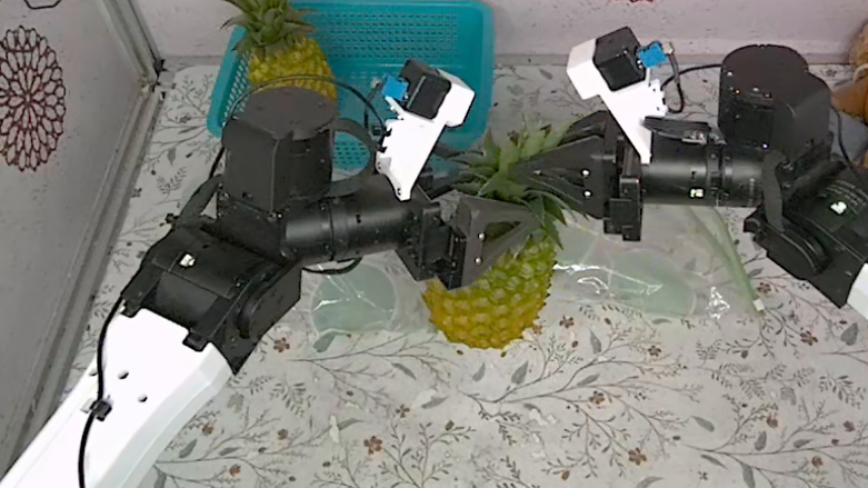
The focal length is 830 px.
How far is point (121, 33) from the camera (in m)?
1.194
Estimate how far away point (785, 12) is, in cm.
123.7
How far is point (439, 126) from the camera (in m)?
0.580
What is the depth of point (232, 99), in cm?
108.4
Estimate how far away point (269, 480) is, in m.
0.857
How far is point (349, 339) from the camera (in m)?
0.957
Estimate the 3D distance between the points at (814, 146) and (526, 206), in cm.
20.8
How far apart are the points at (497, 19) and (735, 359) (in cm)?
57.7
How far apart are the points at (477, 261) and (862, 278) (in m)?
0.254
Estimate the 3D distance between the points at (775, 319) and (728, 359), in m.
0.084
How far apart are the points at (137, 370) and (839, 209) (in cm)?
43.3
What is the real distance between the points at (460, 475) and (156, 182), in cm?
56.2
